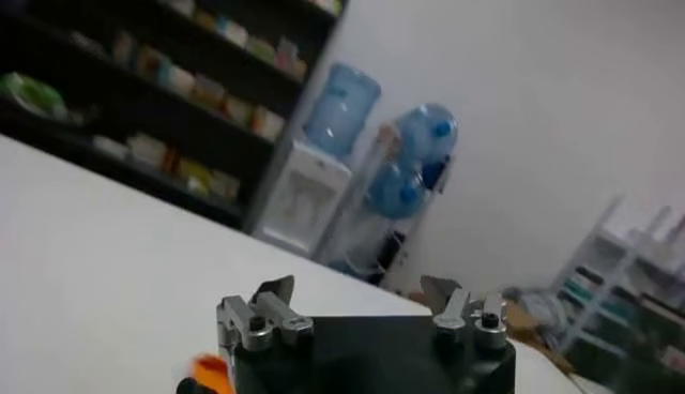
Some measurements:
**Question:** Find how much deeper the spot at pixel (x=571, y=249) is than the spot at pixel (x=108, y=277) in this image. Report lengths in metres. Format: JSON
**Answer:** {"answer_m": 2.05}

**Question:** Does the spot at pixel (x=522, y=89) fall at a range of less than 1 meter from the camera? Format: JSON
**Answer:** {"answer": false}

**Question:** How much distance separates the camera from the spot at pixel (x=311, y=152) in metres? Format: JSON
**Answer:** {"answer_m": 1.56}

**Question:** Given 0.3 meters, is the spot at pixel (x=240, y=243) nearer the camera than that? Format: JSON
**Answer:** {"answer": false}

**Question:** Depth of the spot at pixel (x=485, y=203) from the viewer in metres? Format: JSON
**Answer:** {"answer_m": 2.22}

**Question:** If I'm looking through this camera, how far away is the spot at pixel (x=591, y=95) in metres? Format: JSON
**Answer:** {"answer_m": 2.10}

